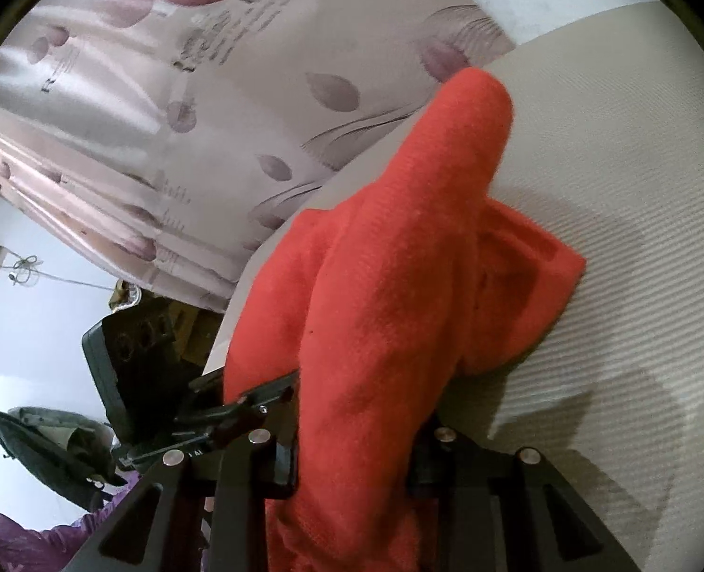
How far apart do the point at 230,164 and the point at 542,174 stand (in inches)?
21.97

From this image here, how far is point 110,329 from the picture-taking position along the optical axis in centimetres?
12.9

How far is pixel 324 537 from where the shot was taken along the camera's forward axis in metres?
0.063

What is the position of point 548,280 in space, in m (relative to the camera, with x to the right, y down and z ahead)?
(0.086, -0.004, 0.105)

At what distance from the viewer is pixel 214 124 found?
43.4 cm

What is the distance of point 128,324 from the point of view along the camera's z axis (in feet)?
0.486

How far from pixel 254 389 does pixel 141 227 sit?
2.915 feet

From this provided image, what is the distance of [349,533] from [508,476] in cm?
5.0

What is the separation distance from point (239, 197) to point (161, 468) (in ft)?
2.088

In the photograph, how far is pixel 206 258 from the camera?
33.38 inches

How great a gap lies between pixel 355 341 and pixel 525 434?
83 millimetres

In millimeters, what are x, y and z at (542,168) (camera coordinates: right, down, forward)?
(117, -74, 140)

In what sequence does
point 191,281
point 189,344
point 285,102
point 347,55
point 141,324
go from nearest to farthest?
point 141,324, point 347,55, point 285,102, point 191,281, point 189,344

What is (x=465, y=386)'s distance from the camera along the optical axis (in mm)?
124

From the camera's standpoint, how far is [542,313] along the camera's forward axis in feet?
0.343

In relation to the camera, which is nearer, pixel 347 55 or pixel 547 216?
pixel 547 216

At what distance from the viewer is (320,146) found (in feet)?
1.433

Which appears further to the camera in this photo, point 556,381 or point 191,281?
point 191,281

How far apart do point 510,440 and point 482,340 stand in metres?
0.045

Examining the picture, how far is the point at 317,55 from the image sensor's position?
28.7 cm

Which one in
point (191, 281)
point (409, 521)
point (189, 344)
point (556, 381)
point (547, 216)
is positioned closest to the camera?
point (409, 521)

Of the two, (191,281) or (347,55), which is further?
(191,281)

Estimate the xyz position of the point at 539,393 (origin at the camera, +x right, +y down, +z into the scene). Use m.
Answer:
(0.076, 0.042, 0.093)
